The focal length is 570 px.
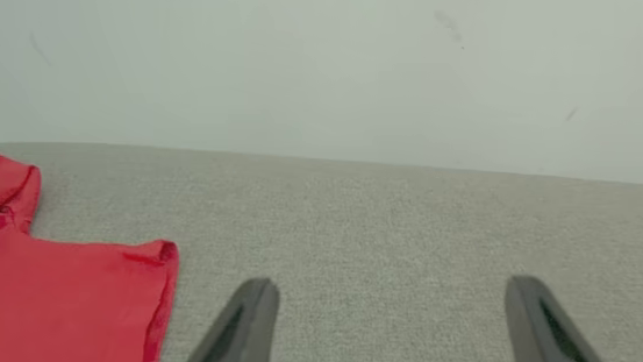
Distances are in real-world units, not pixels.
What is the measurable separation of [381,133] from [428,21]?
12.9 centimetres

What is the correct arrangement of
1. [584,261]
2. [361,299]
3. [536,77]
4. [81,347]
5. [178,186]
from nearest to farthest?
[81,347] < [361,299] < [584,261] < [178,186] < [536,77]

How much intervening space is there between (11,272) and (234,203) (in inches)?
5.05

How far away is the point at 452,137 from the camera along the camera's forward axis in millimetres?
661

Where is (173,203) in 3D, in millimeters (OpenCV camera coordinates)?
(-90, 15, 363)

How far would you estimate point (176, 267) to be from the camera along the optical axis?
29.0 centimetres

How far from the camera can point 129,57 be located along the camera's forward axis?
2.077ft

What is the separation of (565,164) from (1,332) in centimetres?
61.2

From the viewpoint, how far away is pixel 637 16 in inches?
23.92

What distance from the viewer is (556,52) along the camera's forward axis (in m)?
0.623

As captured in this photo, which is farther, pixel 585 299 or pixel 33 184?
pixel 33 184

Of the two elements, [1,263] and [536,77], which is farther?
[536,77]

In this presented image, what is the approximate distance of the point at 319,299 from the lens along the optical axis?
10.80 inches

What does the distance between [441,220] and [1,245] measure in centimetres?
24.2

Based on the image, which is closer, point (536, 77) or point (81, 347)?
point (81, 347)

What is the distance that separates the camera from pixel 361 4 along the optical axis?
60.8cm

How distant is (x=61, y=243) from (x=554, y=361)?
0.278 metres

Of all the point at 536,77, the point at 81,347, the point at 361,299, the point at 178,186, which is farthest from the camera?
the point at 536,77

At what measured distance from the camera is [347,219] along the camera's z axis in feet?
1.149

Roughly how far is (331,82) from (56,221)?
14.45 inches

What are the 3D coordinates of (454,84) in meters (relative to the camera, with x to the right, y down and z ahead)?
(0.147, -0.106, 0.638)

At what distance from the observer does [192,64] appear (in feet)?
2.080

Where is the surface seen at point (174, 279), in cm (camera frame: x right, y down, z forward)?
(-7.1, 4.9, 28.1)
